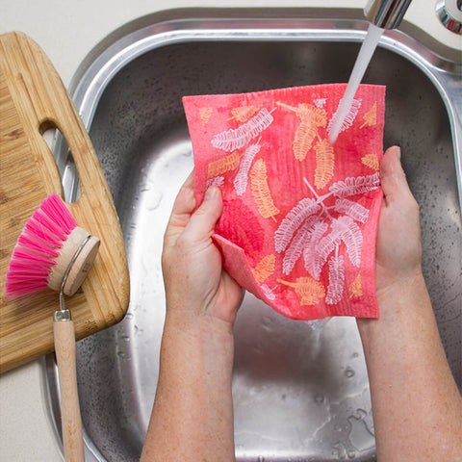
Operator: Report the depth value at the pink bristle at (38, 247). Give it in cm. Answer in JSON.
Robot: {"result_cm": 46.6}
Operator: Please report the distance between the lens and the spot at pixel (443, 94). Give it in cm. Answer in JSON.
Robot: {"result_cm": 55.7}
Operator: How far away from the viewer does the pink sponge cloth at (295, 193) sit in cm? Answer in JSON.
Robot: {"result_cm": 50.2}
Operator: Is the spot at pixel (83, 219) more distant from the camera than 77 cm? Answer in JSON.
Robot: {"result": false}
